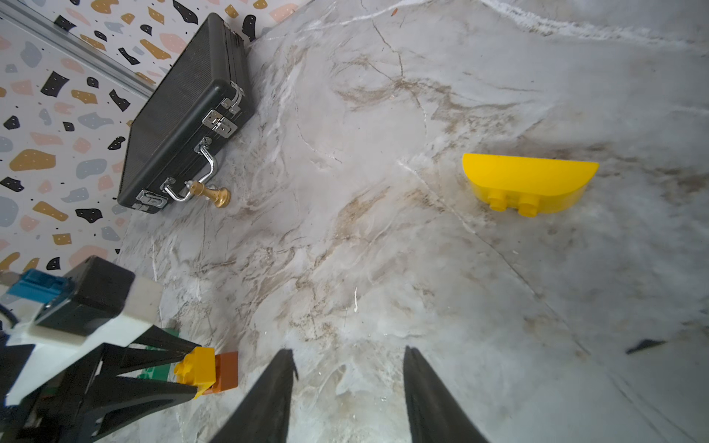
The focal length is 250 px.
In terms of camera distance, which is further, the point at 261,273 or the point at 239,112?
the point at 239,112

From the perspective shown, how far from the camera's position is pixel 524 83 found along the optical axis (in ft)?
0.59

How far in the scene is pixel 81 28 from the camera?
0.52 metres

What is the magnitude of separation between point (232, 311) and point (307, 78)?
289mm

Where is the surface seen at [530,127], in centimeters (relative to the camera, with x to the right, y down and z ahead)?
(12.5, -5.9, 17.1)

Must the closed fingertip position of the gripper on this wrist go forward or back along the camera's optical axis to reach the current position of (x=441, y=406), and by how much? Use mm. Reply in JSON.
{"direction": "back", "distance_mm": 30}

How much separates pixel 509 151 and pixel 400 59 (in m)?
0.14

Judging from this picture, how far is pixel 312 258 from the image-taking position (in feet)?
0.80

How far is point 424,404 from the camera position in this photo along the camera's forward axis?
0.231ft

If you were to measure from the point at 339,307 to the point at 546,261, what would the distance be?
15.0cm

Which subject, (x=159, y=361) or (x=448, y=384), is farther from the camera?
(x=159, y=361)

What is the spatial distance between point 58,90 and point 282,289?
70.6 cm

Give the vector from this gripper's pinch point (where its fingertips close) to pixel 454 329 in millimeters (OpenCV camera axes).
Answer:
(69, 17, 69)

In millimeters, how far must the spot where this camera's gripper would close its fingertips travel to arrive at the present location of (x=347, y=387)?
120

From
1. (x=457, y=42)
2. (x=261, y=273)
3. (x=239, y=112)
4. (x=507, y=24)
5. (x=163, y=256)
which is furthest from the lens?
(x=163, y=256)

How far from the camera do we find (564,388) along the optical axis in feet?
0.42

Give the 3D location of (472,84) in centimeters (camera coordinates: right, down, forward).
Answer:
(10.1, -10.3, 20.2)

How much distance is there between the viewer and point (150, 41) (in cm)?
53.1

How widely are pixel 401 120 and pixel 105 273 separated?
0.791 ft

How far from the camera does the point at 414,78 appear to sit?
9.26 inches

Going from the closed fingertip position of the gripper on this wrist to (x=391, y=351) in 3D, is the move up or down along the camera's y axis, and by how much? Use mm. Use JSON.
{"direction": "down", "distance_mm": 39}

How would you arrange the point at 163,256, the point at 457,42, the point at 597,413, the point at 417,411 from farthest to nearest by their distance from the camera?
the point at 163,256, the point at 457,42, the point at 597,413, the point at 417,411

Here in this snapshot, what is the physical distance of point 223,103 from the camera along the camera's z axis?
34.6cm

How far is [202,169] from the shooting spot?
42.6cm

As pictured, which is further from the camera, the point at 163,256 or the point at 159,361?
the point at 163,256

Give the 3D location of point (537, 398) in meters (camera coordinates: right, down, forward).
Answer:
(0.102, 0.090, 0.134)

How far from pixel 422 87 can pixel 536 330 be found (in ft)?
0.65
